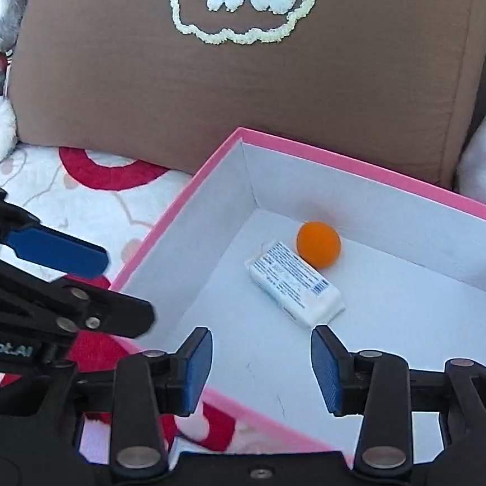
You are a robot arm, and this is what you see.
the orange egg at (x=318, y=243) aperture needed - 0.043 m
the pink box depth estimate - 0.369 m
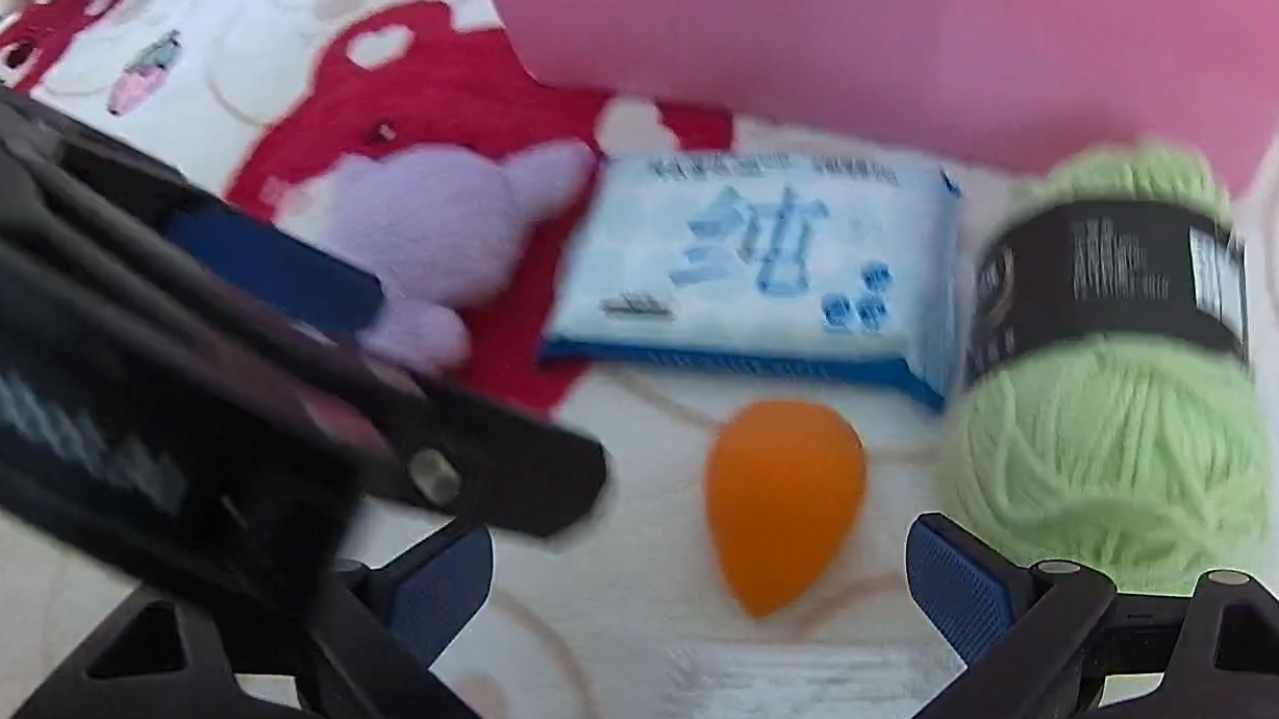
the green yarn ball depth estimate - 0.130 m
